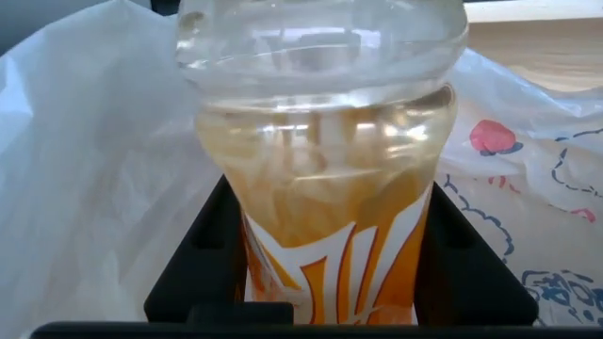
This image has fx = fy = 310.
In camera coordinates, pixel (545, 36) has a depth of 381 mm.
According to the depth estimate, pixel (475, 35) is 396 mm from the camera.
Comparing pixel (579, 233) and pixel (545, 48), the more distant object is pixel (545, 48).
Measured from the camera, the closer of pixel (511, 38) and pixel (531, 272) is pixel (531, 272).
